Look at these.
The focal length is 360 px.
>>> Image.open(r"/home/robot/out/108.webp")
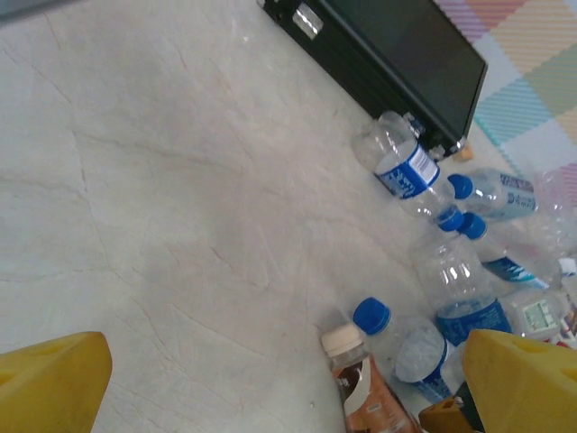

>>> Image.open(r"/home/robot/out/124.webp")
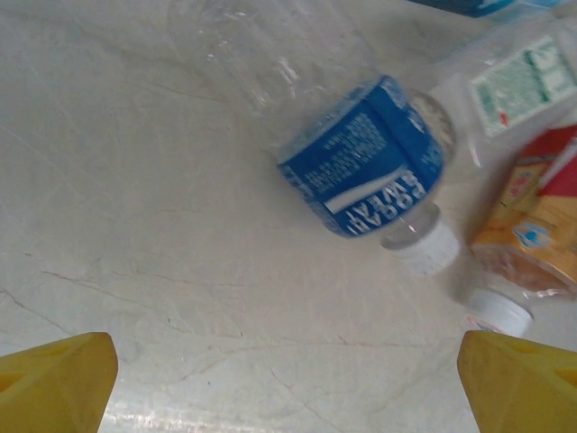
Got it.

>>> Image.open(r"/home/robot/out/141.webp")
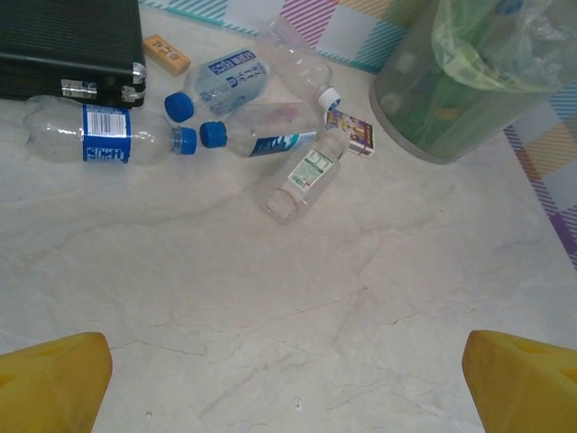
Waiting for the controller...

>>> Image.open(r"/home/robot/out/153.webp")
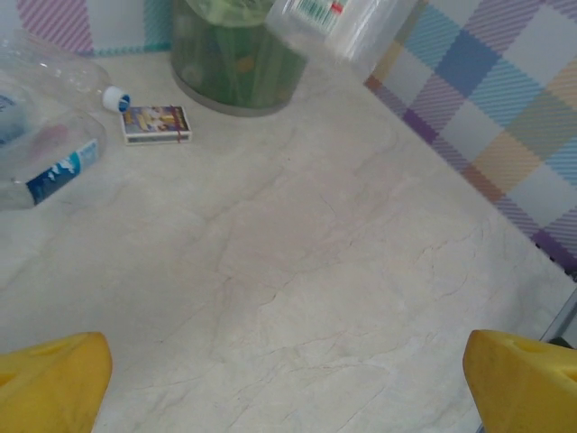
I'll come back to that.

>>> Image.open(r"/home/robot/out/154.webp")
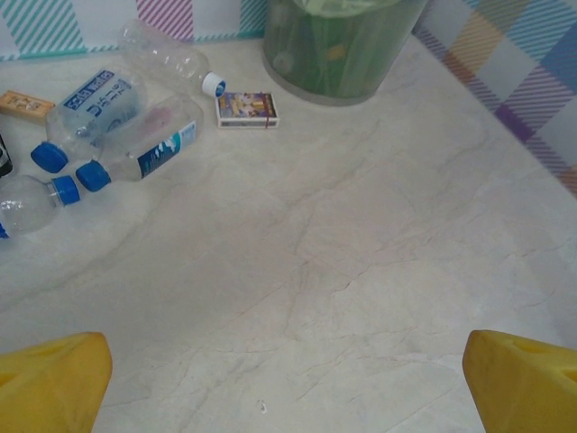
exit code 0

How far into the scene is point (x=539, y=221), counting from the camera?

Roughly 52.8 centimetres from the viewpoint.

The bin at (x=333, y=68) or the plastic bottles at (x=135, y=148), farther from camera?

The more distant is the bin.

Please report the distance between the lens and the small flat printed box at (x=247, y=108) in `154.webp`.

50.7 centimetres from the camera.

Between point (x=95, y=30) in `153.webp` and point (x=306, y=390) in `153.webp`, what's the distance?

roughly 60.3 centimetres

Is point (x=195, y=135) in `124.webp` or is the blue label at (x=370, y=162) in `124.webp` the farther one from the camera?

Point (x=195, y=135) in `124.webp` is deeper.

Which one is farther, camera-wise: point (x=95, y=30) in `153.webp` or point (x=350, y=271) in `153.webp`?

Point (x=95, y=30) in `153.webp` is the farther one.

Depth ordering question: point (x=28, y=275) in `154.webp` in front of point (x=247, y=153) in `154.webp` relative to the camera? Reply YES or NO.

YES

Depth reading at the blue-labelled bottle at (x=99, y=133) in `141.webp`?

It's about 33.1 centimetres away.

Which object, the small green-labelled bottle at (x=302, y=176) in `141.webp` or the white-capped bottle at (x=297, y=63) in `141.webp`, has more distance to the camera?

Probably the white-capped bottle.

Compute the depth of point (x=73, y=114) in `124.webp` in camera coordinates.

Roughly 15.5 centimetres from the viewpoint.

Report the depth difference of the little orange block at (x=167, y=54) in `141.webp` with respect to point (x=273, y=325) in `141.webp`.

by 10.2 centimetres

